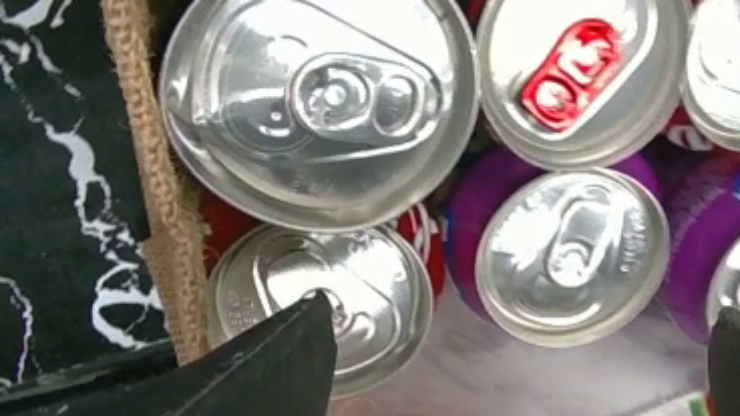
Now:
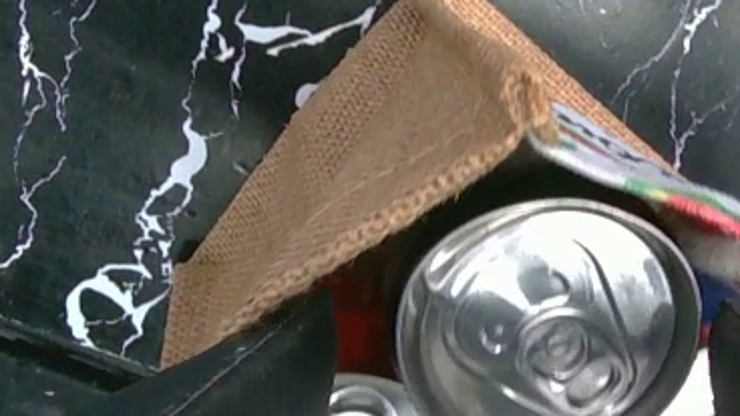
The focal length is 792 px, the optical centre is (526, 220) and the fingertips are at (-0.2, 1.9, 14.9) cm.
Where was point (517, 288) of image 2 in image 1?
[260, 72]
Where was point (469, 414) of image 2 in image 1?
[324, 199]
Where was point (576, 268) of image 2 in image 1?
[298, 20]
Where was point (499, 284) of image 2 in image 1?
[243, 79]
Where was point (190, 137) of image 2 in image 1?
[62, 140]
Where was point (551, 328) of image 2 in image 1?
[315, 84]
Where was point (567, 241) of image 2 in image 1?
[272, 2]
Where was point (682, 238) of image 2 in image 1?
out of view
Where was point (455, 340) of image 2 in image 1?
[247, 151]
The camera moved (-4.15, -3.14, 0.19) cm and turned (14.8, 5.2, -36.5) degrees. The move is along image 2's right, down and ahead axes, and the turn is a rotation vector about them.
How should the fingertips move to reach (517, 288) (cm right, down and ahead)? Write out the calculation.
Match in image 1: (260, 72)
Lens distortion: small
With the camera's turn undone = (260, 72) rotated by (-14.8, -5.2, 36.5) degrees = (272, 114)
Disparity in x = 272 - 517 = -245 px
Pixels from centre = 272 - 526 = -254 px
Depth = (focal length * move right - pixels from centre * move ahead) / disparity = (792 * (-4.15) - (-254) * 0.19) / (-245) = (-3286.8 - (-48.26)) / (-245) = -3238.54 / (-245) = 13.2 cm
Right of the camera = (x - centre x) * depth / focal length = (517 - 526) * 13.2 / 792 = -0.1 cm
Down from the camera = (y - centre y) * depth / focal length = (288 - 220) * 13.2 / 792 = 1.1 cm
From the fingertips = (right, down, depth) - fingertips = (-0.1, 1.1, 13.2) - (-0.2, 1.9, 14.9) = (0.1, -0.8, -1.7) cm
If I closed now, would that point be between the fingertips? no
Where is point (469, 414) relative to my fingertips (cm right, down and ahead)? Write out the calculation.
Match in image 1: (324, 199)
Lens distortion: small
With the camera's turn undone = (324, 199) rotated by (-14.8, -5.2, 36.5) degrees = (239, 250)
Disparity in x = 239 - 469 = -230 px
Pixels from centre = 239 - 526 = -287 px
Depth = (focal length * move right - pixels from centre * move ahead) / disparity = (792 * (-4.15) - (-287) * 0.19) / (-230) = (-3286.8 - (-54.53)) / (-230) = -3232.27 / (-230) = 14.1 cm
Right of the camera = (x - centre x) * depth / focal length = (469 - 526) * 14.1 / 792 = -1.0 cm
Down from the camera = (y - centre y) * depth / focal length = (414 - 220) * 14.1 / 792 = 3.5 cm
From the fingertips = (right, down, depth) - fingertips = (-1.0, 3.5, 14.1) - (-0.2, 1.9, 14.9) = (-0.8, 1.6, -0.8) cm
If I closed now, would that point be between the fingertips? yes
